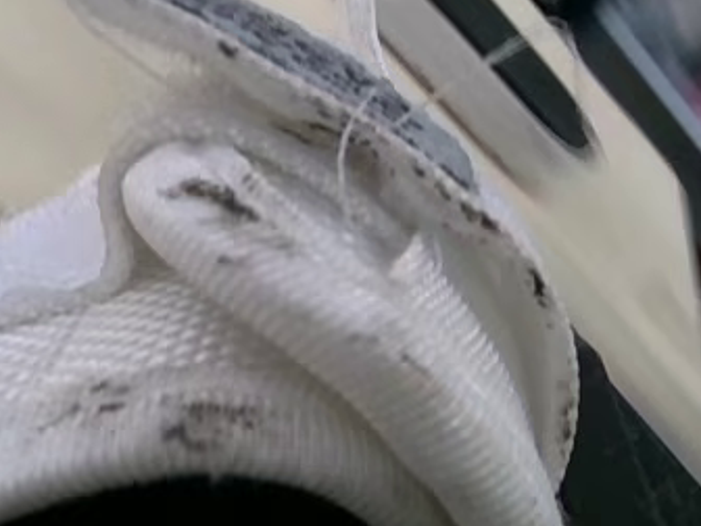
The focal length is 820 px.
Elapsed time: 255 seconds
### depth from camera for pixel (505, 253)
Roughly is fine.
6 centimetres

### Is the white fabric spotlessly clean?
No, it has dark smudges on it.

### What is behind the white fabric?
A blurry cream-coloured surface is behind the white fabric.

### Check: the strap at (324, 324) nearer than 3 centimetres to camera? Yes or no?
No

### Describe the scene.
A close-up shows folded, ribbed white fabric with dark smudges on it. A curved edge with a speckled grey surface rises above the folds, and loose threads hang nearby. Behind it is a blurry cream-coloured surface with dark areas at the right.

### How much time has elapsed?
255 seconds have elapsed.

